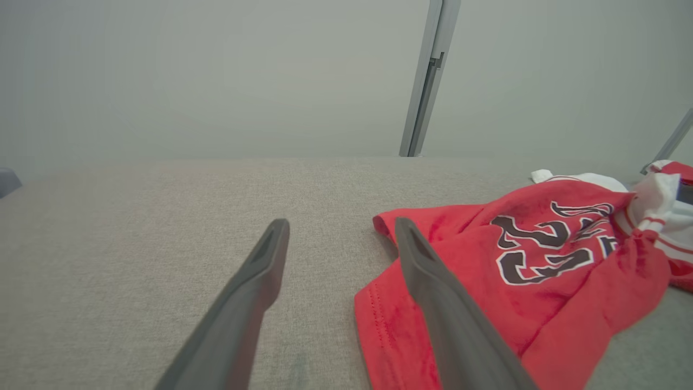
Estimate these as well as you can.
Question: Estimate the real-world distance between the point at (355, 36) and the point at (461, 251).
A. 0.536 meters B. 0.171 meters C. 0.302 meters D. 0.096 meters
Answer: A

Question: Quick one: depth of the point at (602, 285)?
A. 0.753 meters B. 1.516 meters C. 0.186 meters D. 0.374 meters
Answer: C

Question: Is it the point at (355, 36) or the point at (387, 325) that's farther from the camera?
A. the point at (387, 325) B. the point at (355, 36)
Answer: B

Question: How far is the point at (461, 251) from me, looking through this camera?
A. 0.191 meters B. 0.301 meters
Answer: A

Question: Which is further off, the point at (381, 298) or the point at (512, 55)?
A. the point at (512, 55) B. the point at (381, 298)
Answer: A

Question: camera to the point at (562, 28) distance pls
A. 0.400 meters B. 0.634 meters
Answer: B

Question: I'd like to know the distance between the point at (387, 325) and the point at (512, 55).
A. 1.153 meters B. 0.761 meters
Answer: B

